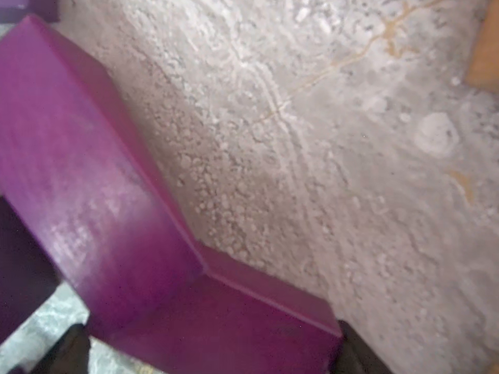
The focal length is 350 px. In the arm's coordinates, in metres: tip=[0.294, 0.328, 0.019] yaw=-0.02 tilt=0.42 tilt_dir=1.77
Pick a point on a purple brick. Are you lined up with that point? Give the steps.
Purple brick: at (232, 351)
Going straight down, the gripper lands at: (204, 343)
Gap right in the image: about 0.008 m
Gap up in the image: about 0.005 m, after correcting for the viewing angle (in raw pixels, the point is below the landing spot)
Image right, in the arm's axes = (cos(yaw), sin(yaw)) = (cos(-0.02), sin(-0.02)) = (1.000, -0.020)
Image up, in the arm's axes = (-sin(yaw), cos(yaw)) = (0.020, 1.000)
Move = gap right * image right + gap up * image up = 0.008 * (1.000, -0.020) + 0.005 * (0.020, 1.000) = (0.008, 0.005) m
New position = tip + move = (0.294, 0.328) + (0.008, 0.005) = (0.302, 0.333) m
Length of the move = sqrt(0.008^2 + 0.005^2) = 0.009 m
Lined up (within 0.02 m)? 0.009 < 0.02, so yes
